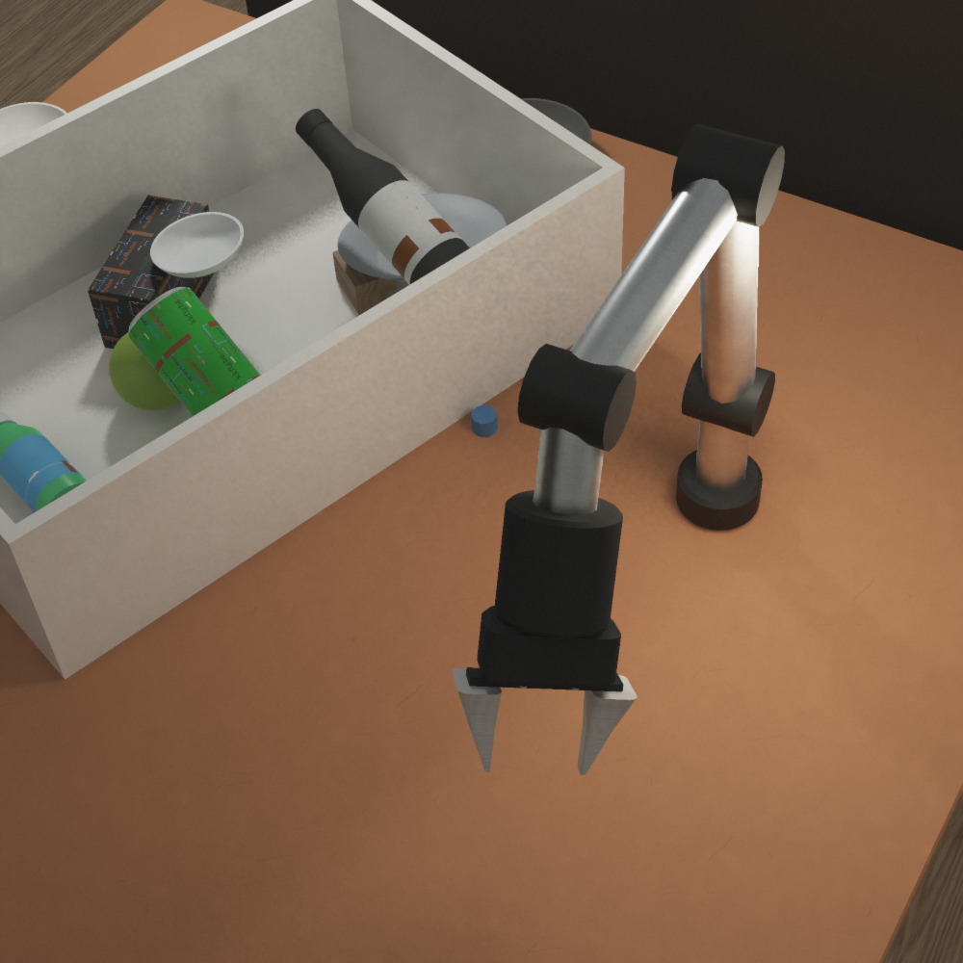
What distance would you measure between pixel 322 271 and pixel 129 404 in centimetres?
23.4

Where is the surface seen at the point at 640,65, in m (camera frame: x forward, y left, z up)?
(1.800, -0.173, 0.450)

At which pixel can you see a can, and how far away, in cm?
(190, 350), 136.8 cm

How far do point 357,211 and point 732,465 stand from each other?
397 mm

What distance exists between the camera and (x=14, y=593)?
4.149ft

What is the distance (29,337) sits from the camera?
60.89 inches

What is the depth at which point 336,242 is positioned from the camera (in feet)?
5.301

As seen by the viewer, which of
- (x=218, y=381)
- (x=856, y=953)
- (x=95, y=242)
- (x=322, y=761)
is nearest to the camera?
(x=856, y=953)

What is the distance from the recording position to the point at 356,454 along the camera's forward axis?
138.7cm

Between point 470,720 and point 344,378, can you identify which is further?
point 344,378

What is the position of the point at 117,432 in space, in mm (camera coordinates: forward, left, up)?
(1463, 320, 43)

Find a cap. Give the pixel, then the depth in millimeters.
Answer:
(484,421), 1435 millimeters

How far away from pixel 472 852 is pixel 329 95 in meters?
0.833

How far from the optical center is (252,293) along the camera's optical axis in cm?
157.3

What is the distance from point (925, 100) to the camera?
164.0 centimetres

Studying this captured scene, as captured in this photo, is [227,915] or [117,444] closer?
[227,915]

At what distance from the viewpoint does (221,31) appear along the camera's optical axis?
1862 millimetres

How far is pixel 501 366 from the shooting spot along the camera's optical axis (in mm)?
1457

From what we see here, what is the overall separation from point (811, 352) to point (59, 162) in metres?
0.700
